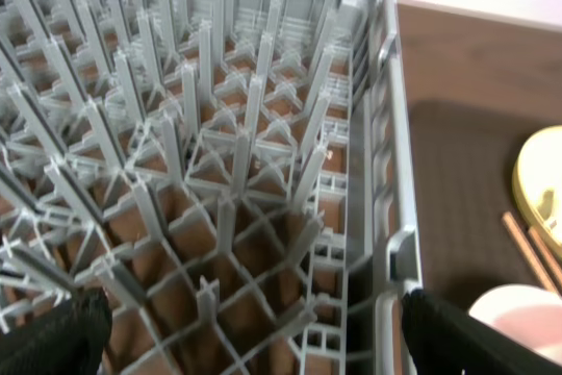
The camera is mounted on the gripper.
Quick check: fingertips to the wooden chopstick located at (561, 279), along the approach axis, how far? 15.5 cm
Gripper needs to go left or right to reach the wooden chopstick located at (561, 279)? right
Along the approach direction, how far is the yellow plate located at (550, 161) past the fingertips? 25.2 cm
Say whether the yellow plate located at (550, 161) is left of the gripper. (Y/N) N
